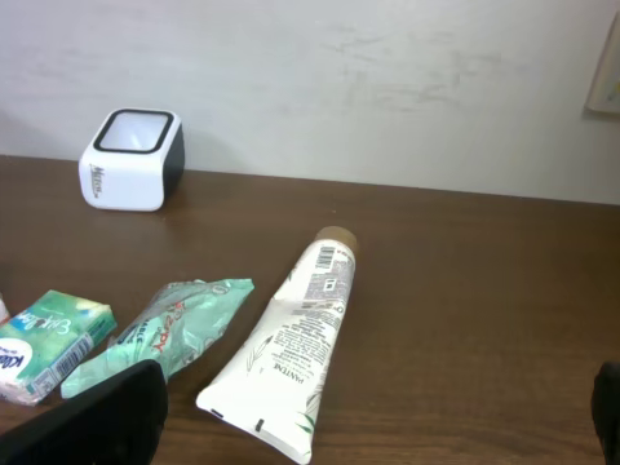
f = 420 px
Input: distance left right from fingers to the teal pouch seen at (184, 320)? In m, please. Round it. Reply in plain English.
Output: Something like 0.13 m to the left.
Input: How far should the end effector advance along its axis to be level with the teal pouch seen at (184, 320)? In m, please. Round it. Reply in plain English.
Output: Looks like 0.16 m.
